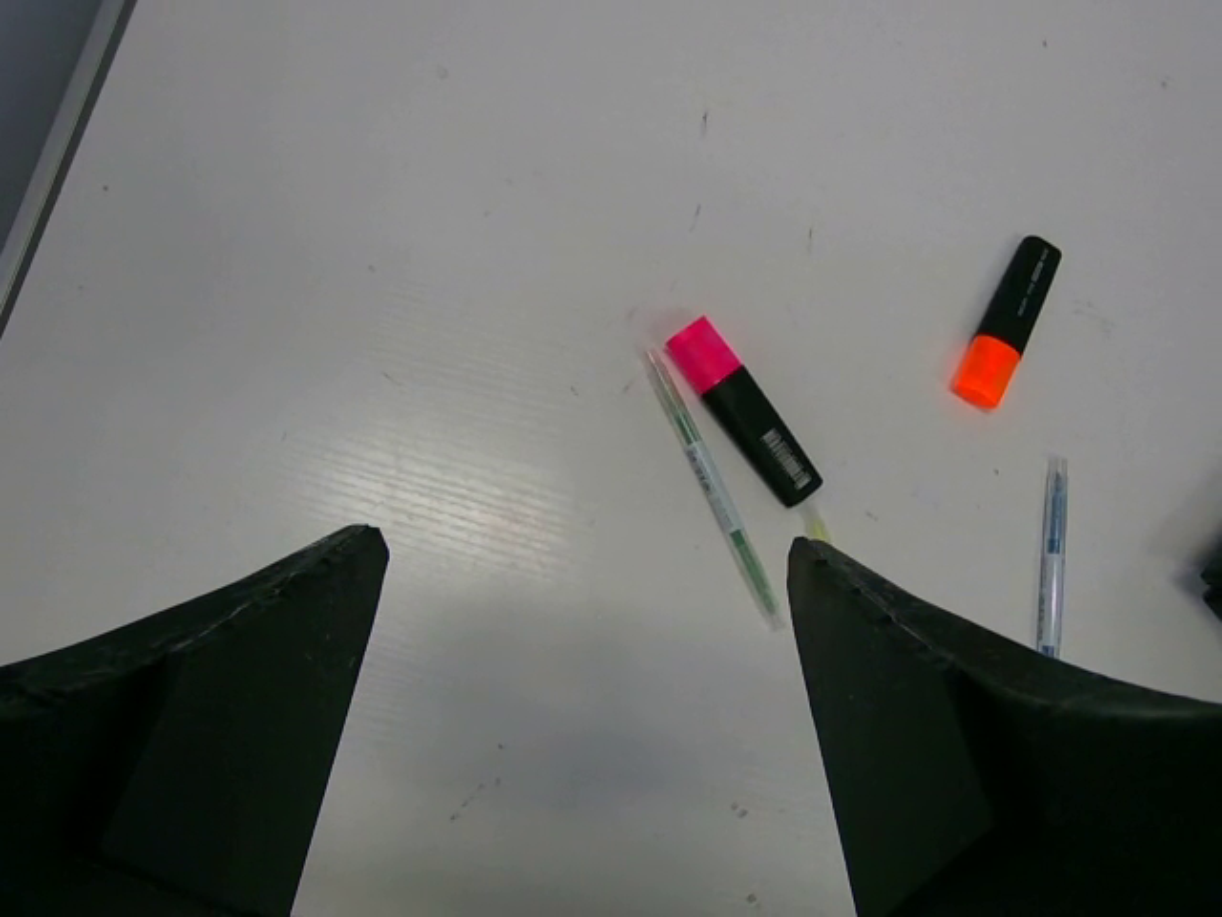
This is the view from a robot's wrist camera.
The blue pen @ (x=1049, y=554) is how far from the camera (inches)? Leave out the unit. 15.6
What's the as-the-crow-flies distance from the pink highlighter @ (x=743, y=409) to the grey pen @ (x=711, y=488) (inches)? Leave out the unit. 1.6
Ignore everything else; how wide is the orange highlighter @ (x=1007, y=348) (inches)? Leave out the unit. 1.0
